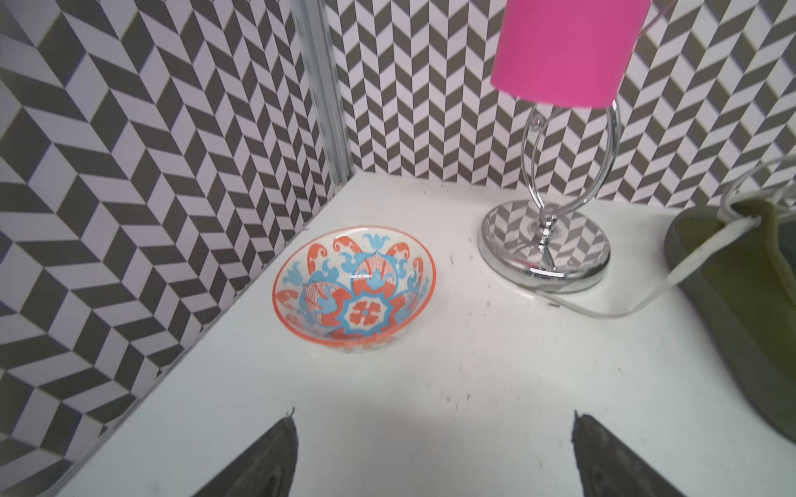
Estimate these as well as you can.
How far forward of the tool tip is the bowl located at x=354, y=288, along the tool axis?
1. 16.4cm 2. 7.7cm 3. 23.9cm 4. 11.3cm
1
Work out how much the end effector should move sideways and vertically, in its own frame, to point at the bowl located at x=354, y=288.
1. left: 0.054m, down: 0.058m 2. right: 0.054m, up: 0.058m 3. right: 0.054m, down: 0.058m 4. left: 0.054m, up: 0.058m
1
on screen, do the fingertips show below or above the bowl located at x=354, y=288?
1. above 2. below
2
